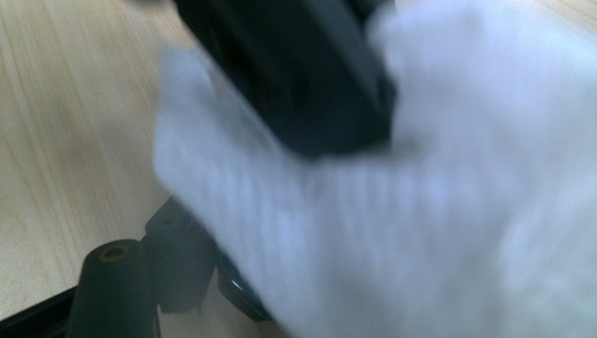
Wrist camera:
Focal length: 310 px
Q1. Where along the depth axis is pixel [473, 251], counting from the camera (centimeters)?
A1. That's 4.9 centimeters.

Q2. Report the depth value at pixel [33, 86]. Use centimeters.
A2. Its depth is about 14.7 centimeters.

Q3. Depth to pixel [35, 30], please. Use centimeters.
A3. Roughly 16.8 centimeters.

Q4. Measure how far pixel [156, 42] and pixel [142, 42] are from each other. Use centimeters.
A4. They're about 0.8 centimeters apart.

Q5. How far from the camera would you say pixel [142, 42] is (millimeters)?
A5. Its depth is about 161 millimeters.

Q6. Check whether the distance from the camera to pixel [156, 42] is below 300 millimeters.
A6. Yep.

